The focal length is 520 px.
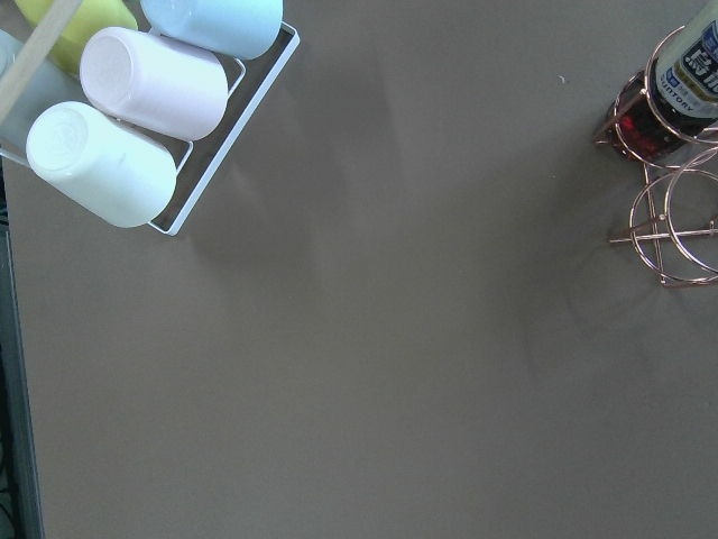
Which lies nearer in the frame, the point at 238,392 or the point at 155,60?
the point at 155,60

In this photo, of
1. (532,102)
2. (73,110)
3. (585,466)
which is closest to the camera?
(73,110)

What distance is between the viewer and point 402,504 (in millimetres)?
453

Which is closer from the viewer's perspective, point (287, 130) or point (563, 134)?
point (563, 134)

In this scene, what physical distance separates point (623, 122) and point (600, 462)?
276 mm

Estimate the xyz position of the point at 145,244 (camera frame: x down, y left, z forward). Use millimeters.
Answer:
(-27, 206, 502)

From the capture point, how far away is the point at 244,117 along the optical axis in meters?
0.49

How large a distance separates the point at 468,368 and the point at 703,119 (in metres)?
0.26

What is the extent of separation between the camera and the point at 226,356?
483 millimetres

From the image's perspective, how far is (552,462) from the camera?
1.448ft

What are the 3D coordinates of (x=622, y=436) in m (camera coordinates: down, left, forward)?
(0.137, -0.220, 0.437)

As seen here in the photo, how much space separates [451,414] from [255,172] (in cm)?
28.6

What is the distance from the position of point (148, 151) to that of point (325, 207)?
0.530ft

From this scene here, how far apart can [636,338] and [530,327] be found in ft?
0.29

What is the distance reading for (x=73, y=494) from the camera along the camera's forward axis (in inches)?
19.19

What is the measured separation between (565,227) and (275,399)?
0.30m

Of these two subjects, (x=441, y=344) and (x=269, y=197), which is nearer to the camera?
(x=441, y=344)

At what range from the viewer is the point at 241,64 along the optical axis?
1.614 ft

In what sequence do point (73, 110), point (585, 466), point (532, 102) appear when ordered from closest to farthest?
1. point (73, 110)
2. point (585, 466)
3. point (532, 102)

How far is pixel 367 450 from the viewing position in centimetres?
46.0

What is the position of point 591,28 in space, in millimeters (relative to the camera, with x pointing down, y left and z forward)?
(-220, -210, 470)

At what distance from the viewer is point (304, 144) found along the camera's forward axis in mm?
492

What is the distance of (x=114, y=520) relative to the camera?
481mm
